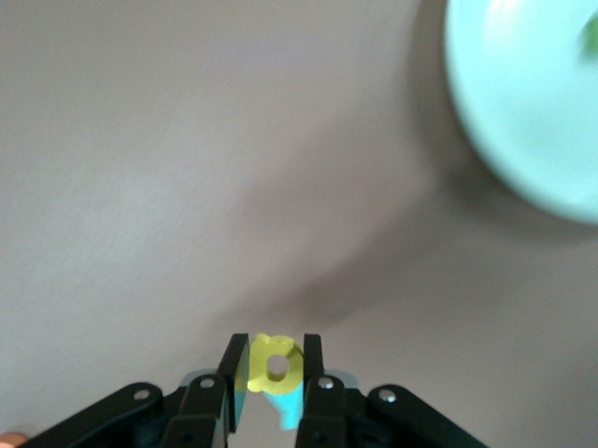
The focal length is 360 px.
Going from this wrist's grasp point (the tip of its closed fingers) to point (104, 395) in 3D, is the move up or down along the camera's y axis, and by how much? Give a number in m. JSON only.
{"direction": "down", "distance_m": 0.045}

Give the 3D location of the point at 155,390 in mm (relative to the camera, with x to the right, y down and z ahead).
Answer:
(-46, 52, 114)

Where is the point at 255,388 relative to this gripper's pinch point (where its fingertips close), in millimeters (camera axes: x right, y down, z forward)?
(-9, 12, -7)

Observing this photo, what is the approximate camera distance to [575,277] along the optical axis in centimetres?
22.7

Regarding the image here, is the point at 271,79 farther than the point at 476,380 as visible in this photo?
No

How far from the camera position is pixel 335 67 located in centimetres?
20.4

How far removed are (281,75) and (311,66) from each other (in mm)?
18

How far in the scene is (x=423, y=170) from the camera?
0.699 feet

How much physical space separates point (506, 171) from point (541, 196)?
0.088ft

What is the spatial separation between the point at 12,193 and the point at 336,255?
189 millimetres

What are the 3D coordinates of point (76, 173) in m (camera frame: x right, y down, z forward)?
(-0.128, -0.030, 0.204)

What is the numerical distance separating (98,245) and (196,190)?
66 millimetres

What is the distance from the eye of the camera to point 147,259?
0.695ft

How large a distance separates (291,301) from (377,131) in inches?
4.46

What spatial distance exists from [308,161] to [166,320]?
0.127 m

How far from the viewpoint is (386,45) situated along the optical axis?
0.667 feet

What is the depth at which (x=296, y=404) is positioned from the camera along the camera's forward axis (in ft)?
0.627

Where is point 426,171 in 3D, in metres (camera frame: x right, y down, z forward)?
(0.074, -0.032, 0.213)

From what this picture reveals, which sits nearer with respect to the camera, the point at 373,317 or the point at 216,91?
the point at 216,91

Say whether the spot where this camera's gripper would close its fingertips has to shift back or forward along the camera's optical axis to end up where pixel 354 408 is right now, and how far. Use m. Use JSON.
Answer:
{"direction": "back", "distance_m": 0.053}

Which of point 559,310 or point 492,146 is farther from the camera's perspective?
point 559,310

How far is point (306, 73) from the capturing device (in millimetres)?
204

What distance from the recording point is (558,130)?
209 millimetres

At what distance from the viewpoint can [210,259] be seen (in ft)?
0.702

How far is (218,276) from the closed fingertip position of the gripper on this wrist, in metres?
0.071
